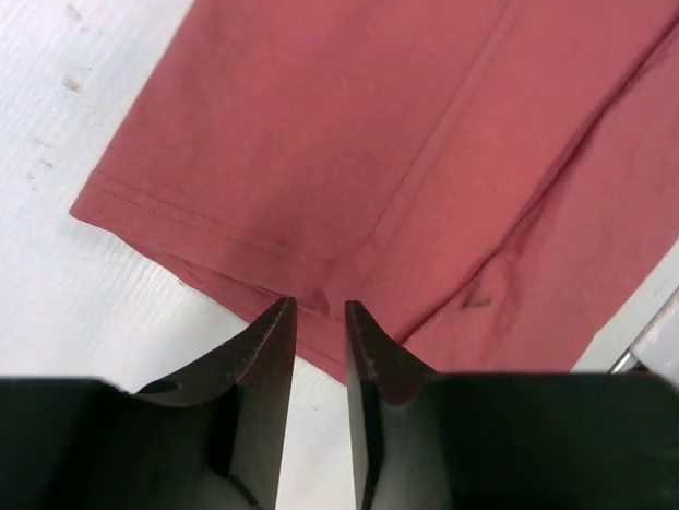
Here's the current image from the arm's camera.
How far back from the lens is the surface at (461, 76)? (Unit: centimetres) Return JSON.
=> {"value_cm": 21.2}
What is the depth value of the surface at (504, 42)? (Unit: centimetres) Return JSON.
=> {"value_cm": 21.1}
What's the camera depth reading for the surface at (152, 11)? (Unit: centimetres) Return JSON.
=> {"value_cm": 18.8}
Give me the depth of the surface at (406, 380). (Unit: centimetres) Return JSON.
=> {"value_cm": 7.9}
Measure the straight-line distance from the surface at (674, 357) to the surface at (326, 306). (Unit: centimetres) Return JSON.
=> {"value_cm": 22.4}
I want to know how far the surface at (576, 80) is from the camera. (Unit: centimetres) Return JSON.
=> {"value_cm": 22.0}
